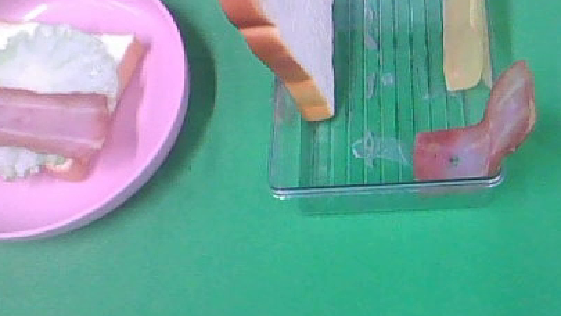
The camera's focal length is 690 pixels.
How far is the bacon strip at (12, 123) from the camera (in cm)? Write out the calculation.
True size ≈ 4.0 cm
Edge pixels: (9, 146), (18, 89)
Apparent size = √((18 − 9)² + (146 − 89)²) = 58 px
Distance from the camera = focal length × true size ÷ apparent size = 690 × 4.0 ÷ 58 = 47.6 cm
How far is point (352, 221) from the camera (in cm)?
42.3
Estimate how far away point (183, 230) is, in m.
0.436
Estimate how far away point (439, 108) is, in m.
0.443
